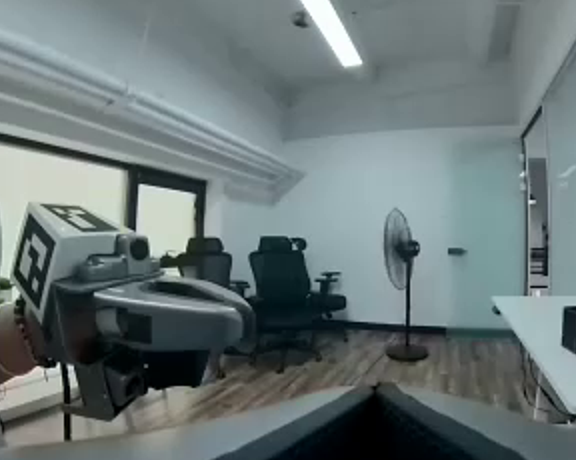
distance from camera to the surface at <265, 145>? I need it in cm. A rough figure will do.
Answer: ~397 centimeters.
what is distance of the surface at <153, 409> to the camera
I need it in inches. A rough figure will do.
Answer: ~75 inches.
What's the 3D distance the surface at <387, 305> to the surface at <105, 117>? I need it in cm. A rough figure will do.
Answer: ~334 centimeters.
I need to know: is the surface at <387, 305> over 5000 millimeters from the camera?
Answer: No.
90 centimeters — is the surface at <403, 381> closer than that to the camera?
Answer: No.
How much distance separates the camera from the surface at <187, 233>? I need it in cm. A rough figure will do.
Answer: ~350 centimeters.
